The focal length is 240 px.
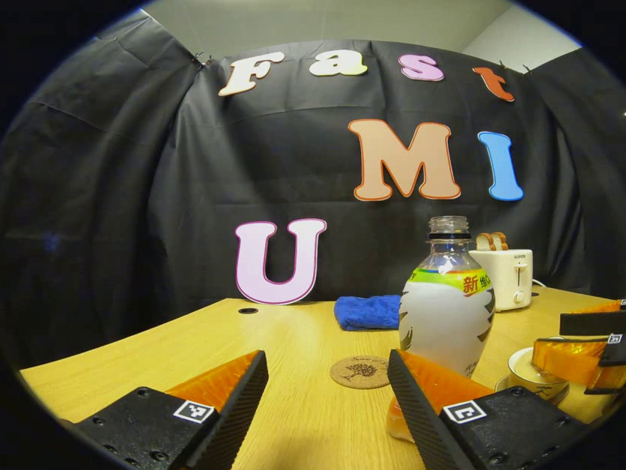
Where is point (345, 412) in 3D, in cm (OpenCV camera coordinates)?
(2.8, 19.1, 16.7)

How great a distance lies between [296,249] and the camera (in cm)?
70.6

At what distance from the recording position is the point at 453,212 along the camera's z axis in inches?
26.36

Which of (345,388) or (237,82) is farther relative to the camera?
(237,82)

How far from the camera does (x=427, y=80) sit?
0.714 meters

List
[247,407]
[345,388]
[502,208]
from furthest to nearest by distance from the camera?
[502,208]
[345,388]
[247,407]

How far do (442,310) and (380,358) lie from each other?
0.216 metres

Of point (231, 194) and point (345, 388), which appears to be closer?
point (345, 388)

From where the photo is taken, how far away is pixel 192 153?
2.505ft

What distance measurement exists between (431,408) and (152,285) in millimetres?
949

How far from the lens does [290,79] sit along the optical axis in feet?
2.499

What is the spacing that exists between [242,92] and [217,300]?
891 millimetres

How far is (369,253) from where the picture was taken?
686mm

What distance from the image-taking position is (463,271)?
124 millimetres

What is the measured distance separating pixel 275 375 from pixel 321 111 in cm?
84.7

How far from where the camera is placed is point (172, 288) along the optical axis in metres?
0.728

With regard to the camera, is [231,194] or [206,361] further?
[231,194]

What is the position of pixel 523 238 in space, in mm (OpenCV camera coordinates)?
(719, -2, 587)

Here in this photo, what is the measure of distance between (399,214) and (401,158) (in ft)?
0.691

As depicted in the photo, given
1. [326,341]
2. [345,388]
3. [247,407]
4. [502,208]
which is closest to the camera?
[247,407]

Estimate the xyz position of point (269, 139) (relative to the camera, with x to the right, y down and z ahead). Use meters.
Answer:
(-0.151, -0.365, 0.744)

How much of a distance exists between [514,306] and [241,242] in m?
0.761

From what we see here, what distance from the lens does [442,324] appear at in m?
0.118
